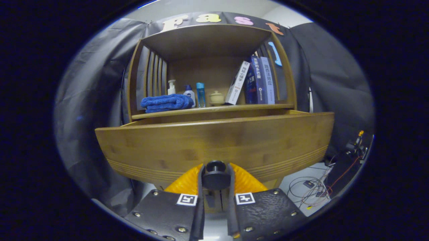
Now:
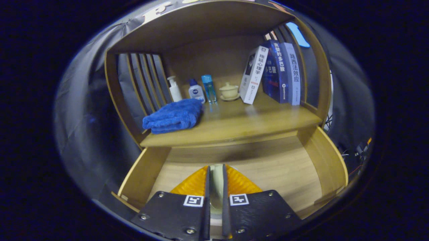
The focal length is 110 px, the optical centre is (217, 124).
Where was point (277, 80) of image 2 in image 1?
[255, 86]
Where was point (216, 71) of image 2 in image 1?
[208, 83]
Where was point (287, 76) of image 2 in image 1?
[262, 82]
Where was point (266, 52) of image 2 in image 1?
[247, 65]
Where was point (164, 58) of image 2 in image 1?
[169, 66]
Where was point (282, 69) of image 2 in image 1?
[258, 77]
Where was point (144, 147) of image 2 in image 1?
[135, 119]
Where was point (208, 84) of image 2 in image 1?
[200, 90]
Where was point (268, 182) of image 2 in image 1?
hidden
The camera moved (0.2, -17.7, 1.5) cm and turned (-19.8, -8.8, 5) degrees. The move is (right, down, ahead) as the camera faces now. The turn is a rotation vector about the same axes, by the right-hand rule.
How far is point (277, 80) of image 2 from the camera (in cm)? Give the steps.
In image 1: (255, 86)
Lens distortion: too large to triangulate
Depth ≈ 30.4 cm
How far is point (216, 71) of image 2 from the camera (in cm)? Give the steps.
In image 1: (208, 83)
Lens distortion: too large to triangulate
Depth ≈ 46.4 cm
